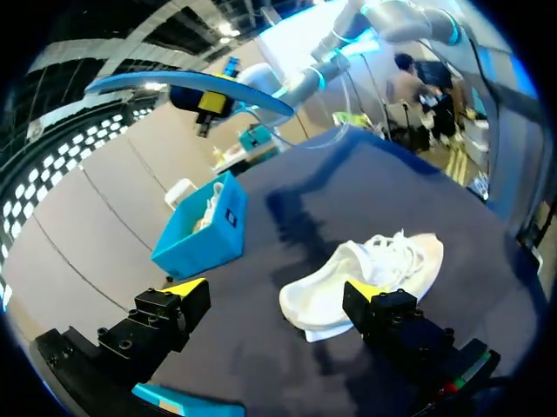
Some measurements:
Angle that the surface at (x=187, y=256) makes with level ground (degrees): 88
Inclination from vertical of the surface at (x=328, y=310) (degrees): 61
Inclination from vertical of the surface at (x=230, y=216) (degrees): 1
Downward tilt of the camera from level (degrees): 32
